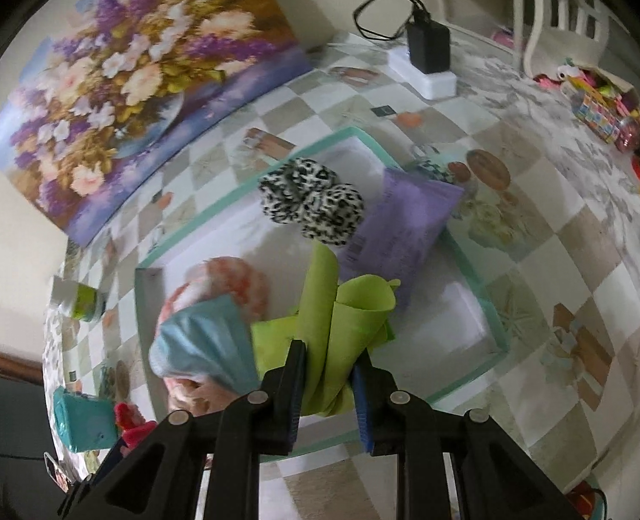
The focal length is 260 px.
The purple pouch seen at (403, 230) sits 168 mm from the camera.
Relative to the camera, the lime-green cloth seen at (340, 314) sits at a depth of 104 mm.
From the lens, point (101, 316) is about 308 mm away.
